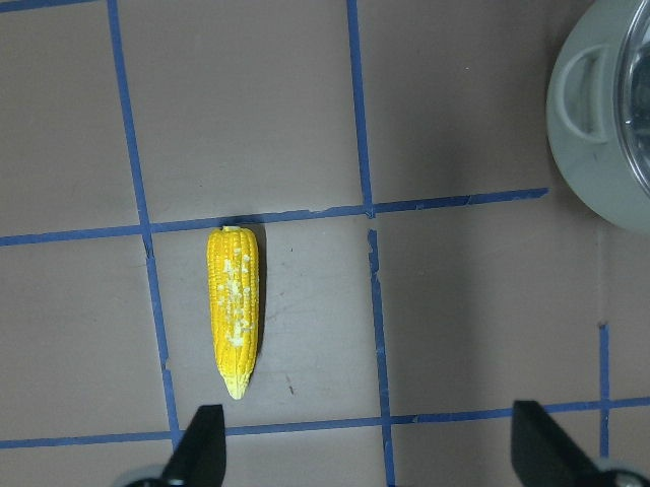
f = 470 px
1. Need the farther of the point at <541, 413> and the point at <547, 205> from the camera.
the point at <547, 205>
2. How far away does the corn at <233, 308> sit from the point where this was shot, in mm? Roughly is fine.
approx. 463 mm
3. Distance of the corn at <233, 308> relative to the point at <444, 58>, in mm? Roughly is fine.
approx. 323 mm
4. Less than 740 mm from the camera: is that where the point at <96, 285> is?
yes
